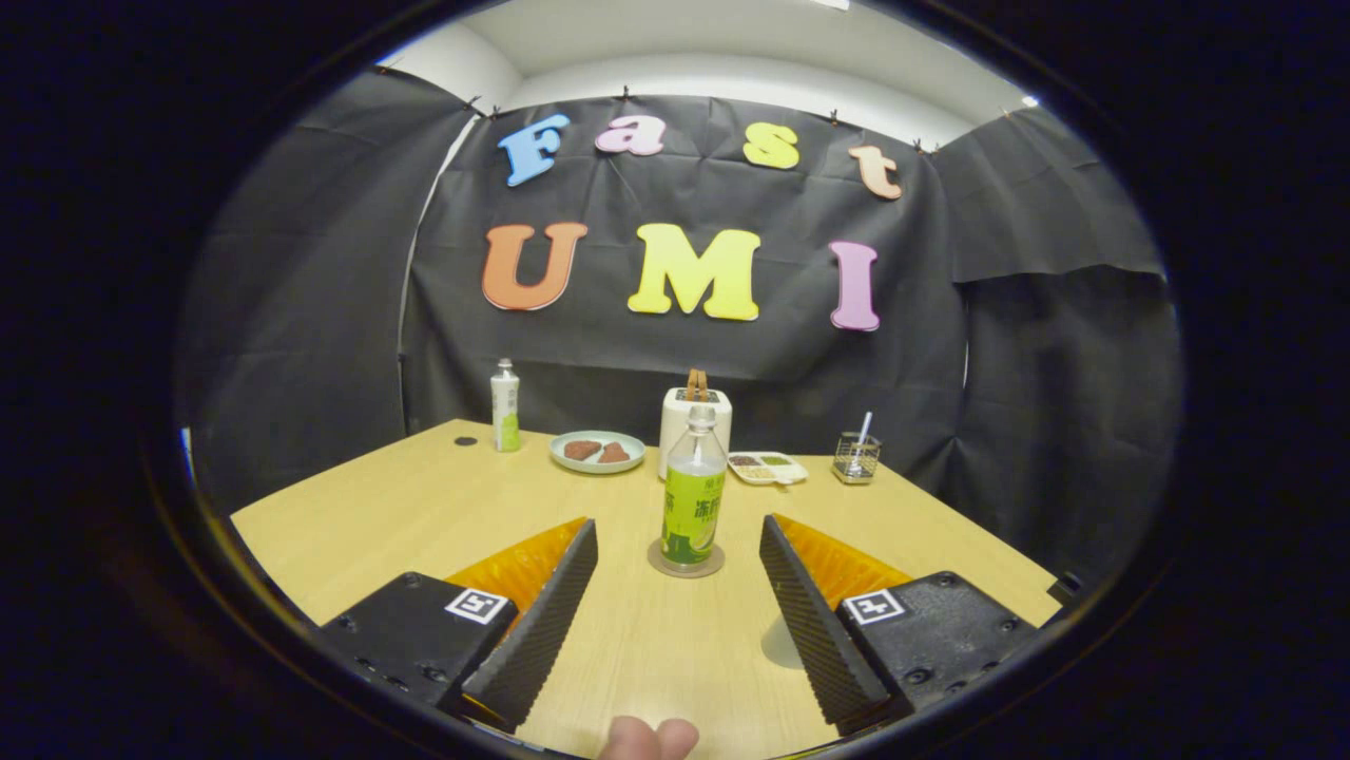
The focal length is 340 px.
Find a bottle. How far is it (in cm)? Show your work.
Pixel: (696, 462)
Endpoints: (666, 485), (722, 491)
Apparent size = sqrt((722 - 666)^2 + (491 - 485)^2) = 56 px
Real size: about 5.4 cm
Distance from the camera = focal length * real size / apparent size = 340 * 5.4 / 56 = 32.8 cm
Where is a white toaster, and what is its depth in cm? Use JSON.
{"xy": [677, 404], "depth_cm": 56.3}
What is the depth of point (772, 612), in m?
0.244
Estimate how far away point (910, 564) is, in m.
0.292
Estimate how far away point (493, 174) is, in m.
0.711
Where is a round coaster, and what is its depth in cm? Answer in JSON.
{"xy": [681, 571], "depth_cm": 31.2}
